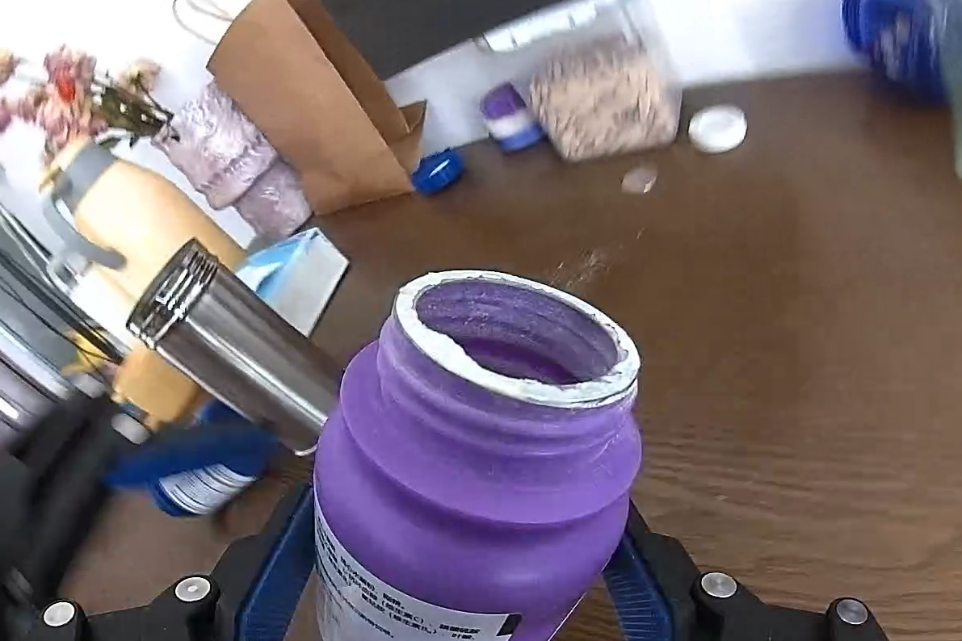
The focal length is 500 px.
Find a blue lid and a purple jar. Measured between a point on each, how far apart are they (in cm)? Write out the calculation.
Blue lid: at (437, 171), depth ~ 42.7 cm
Purple jar: at (472, 521), depth ~ 6.9 cm
Gap in the image plane ~ 19.1 cm
Depth gap = 42.7 - 6.9 = 35.8 cm
Straight-line distance = sqrt(gap in the image plane**2 + depth gap**2) = sqrt(19.1**2 + 35.8**2) = 40.6 cm
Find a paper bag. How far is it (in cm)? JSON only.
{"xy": [318, 109], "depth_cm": 43.7}
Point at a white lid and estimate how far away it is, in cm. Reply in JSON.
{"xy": [718, 127], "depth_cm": 26.6}
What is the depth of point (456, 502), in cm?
6.9
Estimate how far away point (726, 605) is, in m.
0.067
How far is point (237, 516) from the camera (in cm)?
31.4
